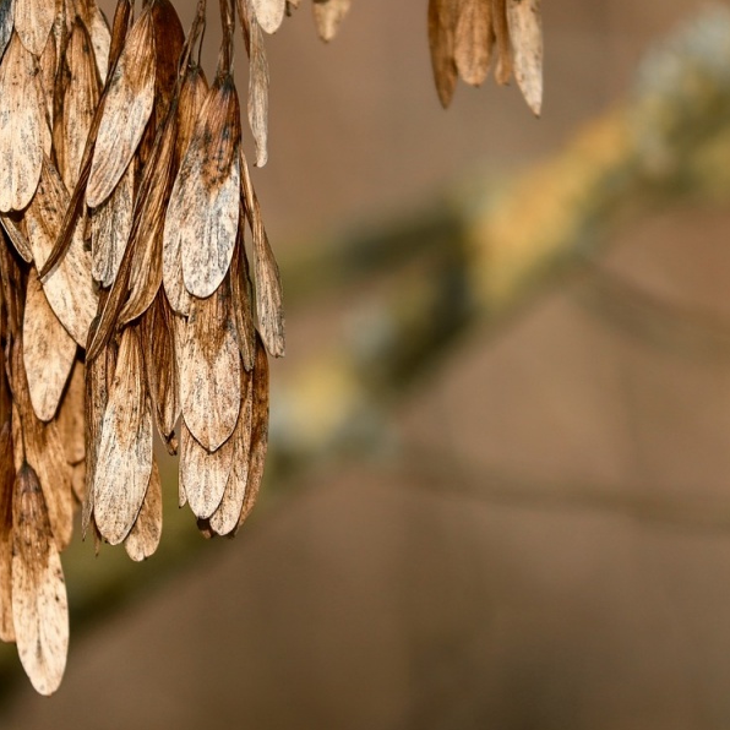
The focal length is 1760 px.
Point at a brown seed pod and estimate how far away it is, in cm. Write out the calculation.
Position in the image: (37, 587)
Opposite edges: (25, 464), (47, 692)
Apparent span = √((47 − 25)² + (692 − 464)²) = 229 px
Real span ≈ 3.4 cm
Distance from the camera = focal length × real span / apparent span = 1760 × 3.4 / 229 = 26.1 cm
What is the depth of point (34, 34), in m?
0.26
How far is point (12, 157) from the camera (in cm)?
25.4
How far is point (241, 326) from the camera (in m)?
0.25
